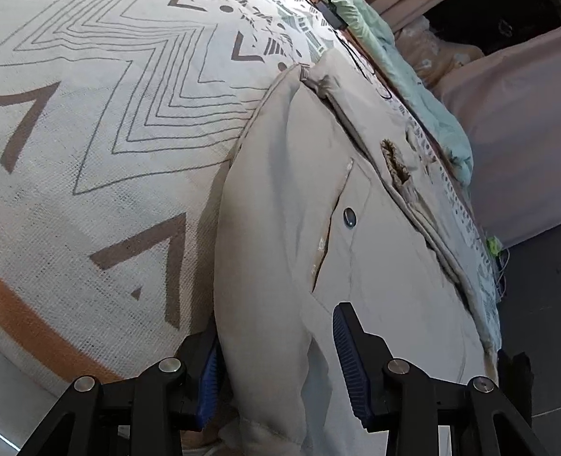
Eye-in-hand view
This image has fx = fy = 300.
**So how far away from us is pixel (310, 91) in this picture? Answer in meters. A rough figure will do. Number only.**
0.27

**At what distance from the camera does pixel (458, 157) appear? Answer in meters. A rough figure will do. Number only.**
1.06

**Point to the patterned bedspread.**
(78, 59)

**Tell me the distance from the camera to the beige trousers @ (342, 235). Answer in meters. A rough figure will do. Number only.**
0.19

